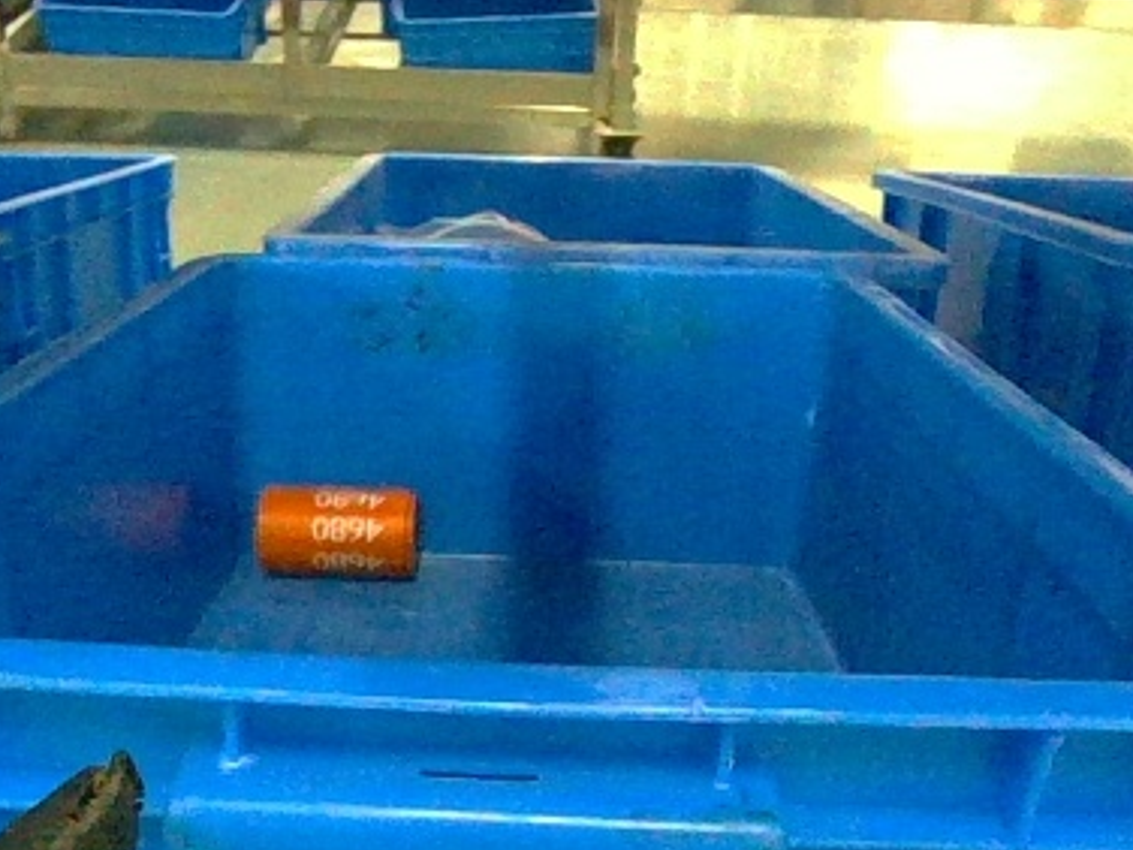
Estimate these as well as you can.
Q: The length of the orange cap @ x=338, y=528 is what? Answer in cm. Number only.
A: 8.1
